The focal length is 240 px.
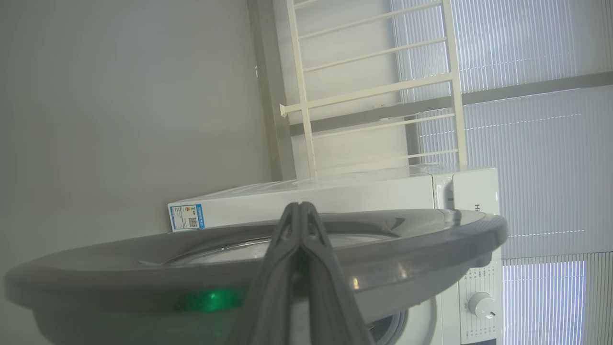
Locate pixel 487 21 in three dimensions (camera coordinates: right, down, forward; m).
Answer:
(0.799, -0.644, 0.985)

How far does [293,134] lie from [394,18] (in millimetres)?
682

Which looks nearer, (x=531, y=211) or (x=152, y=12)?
(x=152, y=12)

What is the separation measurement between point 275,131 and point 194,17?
51.6 cm

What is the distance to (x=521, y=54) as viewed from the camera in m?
0.980

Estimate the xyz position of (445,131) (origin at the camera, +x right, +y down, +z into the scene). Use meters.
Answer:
(0.633, -0.162, 1.052)

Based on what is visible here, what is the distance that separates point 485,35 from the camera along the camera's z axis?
39.16 inches

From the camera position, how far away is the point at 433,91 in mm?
1026

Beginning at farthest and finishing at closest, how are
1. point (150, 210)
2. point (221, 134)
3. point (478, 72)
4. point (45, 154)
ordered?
point (478, 72), point (221, 134), point (150, 210), point (45, 154)

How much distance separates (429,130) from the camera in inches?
41.92

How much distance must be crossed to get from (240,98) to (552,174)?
1.424 meters

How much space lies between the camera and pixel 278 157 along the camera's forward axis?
1.083 meters

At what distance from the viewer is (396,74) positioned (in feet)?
3.404

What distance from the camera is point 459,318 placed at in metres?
0.453

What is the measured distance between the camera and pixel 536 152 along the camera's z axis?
3.353ft

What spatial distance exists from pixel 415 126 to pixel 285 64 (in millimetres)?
695

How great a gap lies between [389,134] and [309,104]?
40.1 centimetres

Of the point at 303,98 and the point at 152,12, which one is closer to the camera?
the point at 152,12

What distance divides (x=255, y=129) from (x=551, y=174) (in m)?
1.355

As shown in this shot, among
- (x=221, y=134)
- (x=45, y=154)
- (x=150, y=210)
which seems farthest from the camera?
(x=221, y=134)

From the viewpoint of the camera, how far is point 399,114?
107.1 cm

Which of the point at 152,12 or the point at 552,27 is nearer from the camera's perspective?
the point at 152,12

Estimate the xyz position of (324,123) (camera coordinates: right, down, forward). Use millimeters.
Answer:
(91, -212, 1154)
